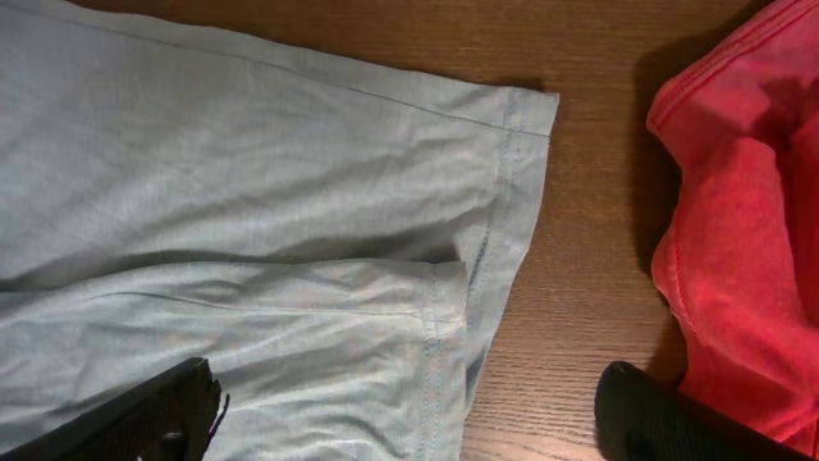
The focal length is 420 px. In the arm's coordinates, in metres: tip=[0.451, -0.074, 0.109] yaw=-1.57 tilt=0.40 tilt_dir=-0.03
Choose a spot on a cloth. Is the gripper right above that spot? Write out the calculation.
Cloth: pixel (271, 196)
Spot straight below the gripper: (403, 294)
Offset right in the picture ~ -0.066 m
Offset up in the picture ~ 0.047 m
Picture right, in the arm's axes = (cos(yaw), sin(yaw)) = (cos(-1.57), sin(-1.57)) = (0.001, -1.000)
Picture up, in the arm's axes = (-sin(yaw), cos(yaw)) = (1.000, 0.001)
Move = offset right * picture right + offset up * picture up = -0.066 * (0.001, -1.000) + 0.047 * (1.000, 0.001) = (0.047, 0.066) m
Goal = tip + move = (0.451, -0.074) + (0.047, 0.066) = (0.498, -0.008) m
Length of the move = sqrt(0.047**2 + 0.066**2) = 0.081 m
Lined up (within 0.02 m)? 0.081 >= 0.02, so no
